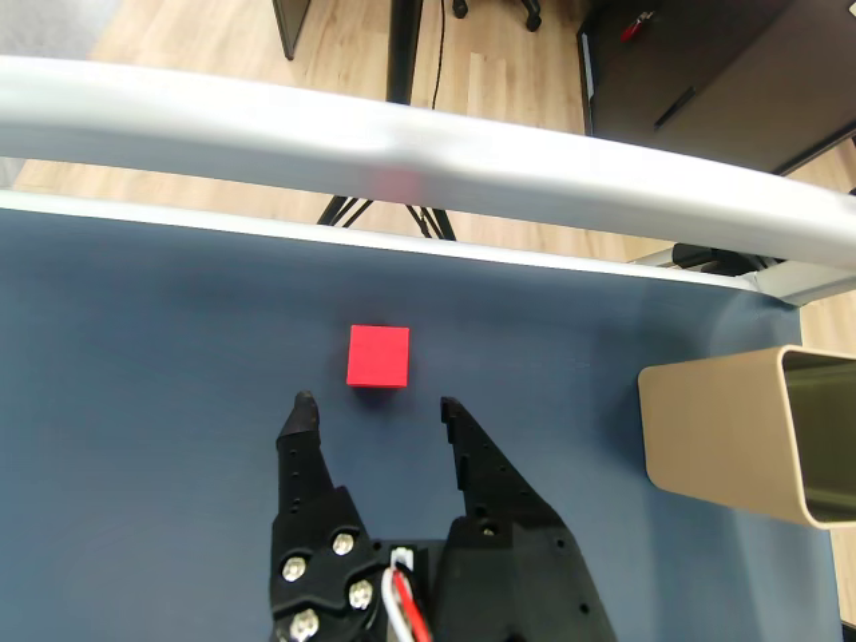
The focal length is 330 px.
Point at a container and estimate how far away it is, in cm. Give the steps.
Location: (751, 435)
Endpoints: (746, 353), (746, 508)
Apparent size = 508 - 353 = 155 px
True size ≈ 7.1 cm
Depth = focal length × true size / apparent size = 330 × 7.1 / 155 = 15.1 cm
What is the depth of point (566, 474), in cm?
20.5
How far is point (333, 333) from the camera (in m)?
0.21
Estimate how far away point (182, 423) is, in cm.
18.6
